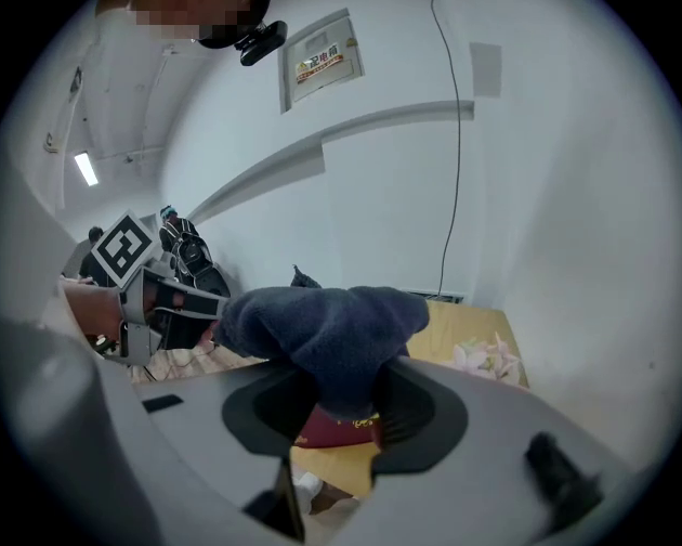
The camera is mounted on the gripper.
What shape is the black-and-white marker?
Square, tilted like a diamond
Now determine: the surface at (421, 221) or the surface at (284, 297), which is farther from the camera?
the surface at (421, 221)
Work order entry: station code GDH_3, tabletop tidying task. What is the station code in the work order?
The station code is GDH_3.
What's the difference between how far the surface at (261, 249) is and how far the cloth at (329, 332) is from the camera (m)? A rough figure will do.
1.27 meters
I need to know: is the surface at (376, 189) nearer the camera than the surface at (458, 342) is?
nope
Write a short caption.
A gripper holds a soft, dark fabric item above a wooden table in a pale room.
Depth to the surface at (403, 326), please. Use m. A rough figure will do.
0.09 meters
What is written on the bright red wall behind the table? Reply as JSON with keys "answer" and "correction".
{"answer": null, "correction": "The wall is white, not bright red."}
